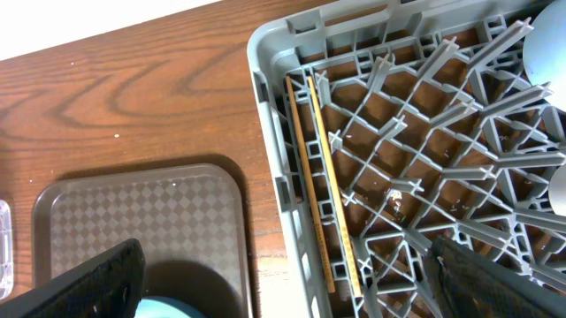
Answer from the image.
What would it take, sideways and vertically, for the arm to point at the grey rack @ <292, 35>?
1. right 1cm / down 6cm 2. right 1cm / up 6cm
2
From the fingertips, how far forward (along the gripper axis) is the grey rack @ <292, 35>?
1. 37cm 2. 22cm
2
